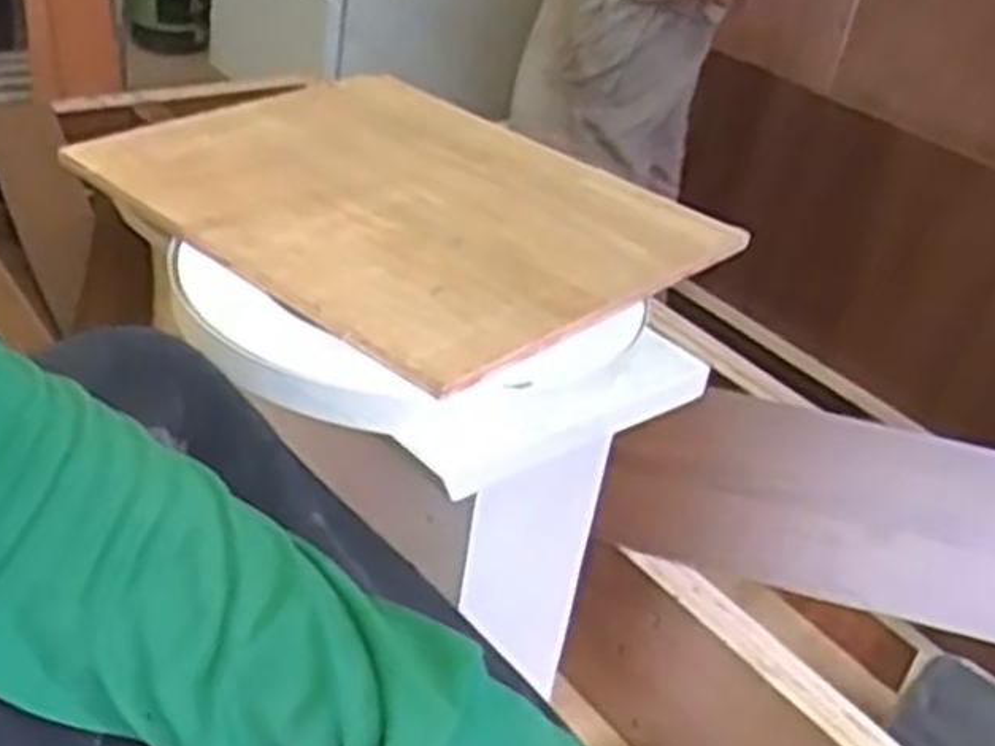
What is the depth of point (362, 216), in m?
0.731
